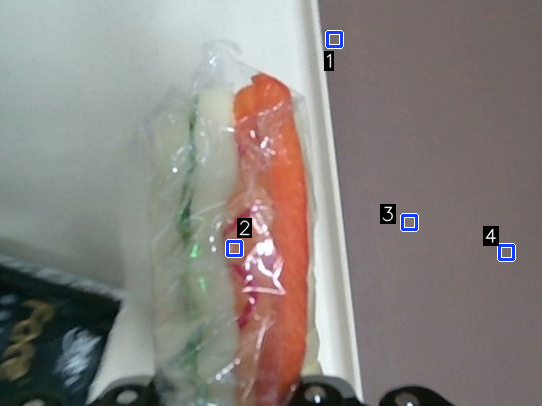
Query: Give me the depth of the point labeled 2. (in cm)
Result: around 13.2 cm
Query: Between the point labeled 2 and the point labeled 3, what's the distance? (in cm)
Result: around 17.1 cm
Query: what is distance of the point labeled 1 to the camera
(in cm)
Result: around 27.2 cm
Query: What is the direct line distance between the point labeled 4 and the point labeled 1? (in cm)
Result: around 14.9 cm
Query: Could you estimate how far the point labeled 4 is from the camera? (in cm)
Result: around 29.4 cm
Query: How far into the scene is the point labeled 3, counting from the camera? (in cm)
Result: around 28.3 cm
